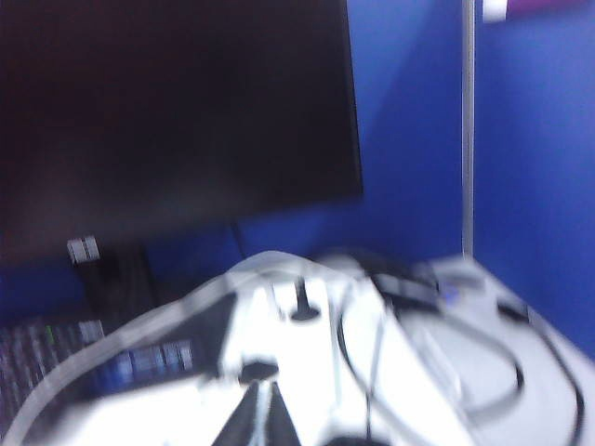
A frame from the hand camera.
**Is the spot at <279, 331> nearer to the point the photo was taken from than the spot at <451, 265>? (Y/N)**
Y

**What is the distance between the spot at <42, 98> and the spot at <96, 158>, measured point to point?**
2.7 inches

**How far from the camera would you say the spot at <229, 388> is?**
16.4 inches

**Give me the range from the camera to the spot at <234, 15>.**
15.6 inches

